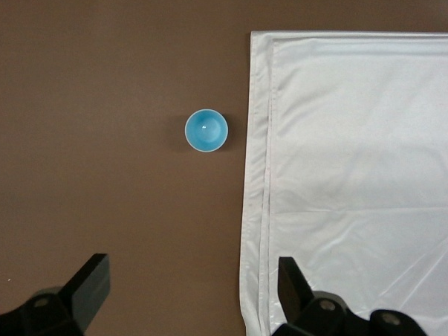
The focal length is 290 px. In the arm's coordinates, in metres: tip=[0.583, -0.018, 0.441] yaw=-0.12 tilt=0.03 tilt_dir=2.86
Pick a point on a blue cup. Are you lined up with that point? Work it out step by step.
Blue cup: pixel (206, 130)
Going straight down, the gripper lands at: (213, 172)
Error right in the image ≈ -0.013 m
Error up in the image ≈ 0.089 m
Image right, in the arm's axes = (cos(yaw), sin(yaw)) = (cos(-0.12), sin(-0.12)) = (0.993, -0.120)
Image up, in the arm's axes = (-sin(yaw), cos(yaw)) = (0.120, 0.993)
Move = error right · image right + error up · image up = -0.013 · (0.993, -0.120) + 0.089 · (0.120, 0.993) = (-0.002, 0.090) m
Target = tip + move = (0.583, -0.018) + (-0.002, 0.090) = (0.581, 0.072) m
Distance to move = √((-0.002)² + 0.090²) = 0.090 m
Lined up (within 0.02 m)? 0.090 ≥ 0.02, so no
